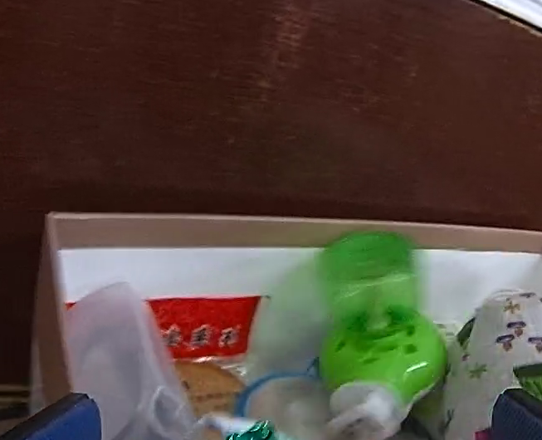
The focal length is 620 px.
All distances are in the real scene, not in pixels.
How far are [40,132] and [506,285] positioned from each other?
28.1 centimetres

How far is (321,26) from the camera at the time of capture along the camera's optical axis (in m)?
0.236

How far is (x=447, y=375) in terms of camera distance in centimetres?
26.8

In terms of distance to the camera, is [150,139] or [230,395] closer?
[150,139]

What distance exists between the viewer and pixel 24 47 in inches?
7.70

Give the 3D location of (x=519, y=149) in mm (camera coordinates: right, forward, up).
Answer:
(135, 318, 39)

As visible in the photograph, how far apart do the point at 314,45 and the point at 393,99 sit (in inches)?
1.94

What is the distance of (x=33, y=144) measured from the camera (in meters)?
0.216

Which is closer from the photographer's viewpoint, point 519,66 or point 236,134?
point 236,134

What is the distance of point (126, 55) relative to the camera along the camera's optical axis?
0.212 m

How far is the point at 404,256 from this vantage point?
28.7 cm

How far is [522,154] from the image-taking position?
0.322 m

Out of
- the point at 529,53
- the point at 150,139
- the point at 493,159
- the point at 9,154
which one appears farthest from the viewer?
the point at 493,159

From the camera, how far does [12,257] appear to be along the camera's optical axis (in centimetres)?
23.8

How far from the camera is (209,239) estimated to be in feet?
0.842

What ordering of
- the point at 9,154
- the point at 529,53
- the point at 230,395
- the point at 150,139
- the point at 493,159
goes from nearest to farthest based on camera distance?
the point at 9,154 → the point at 150,139 → the point at 230,395 → the point at 529,53 → the point at 493,159

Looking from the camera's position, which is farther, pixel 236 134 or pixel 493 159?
pixel 493 159

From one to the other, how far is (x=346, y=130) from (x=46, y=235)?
133mm

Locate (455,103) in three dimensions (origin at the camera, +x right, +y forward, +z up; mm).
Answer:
(87, 283, 56)

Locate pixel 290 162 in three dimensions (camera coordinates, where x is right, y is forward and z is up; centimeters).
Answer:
(0.9, 26.6, 2.5)

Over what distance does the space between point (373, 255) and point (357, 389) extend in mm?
64

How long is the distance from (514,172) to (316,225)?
129mm

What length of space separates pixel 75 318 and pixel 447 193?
0.194m
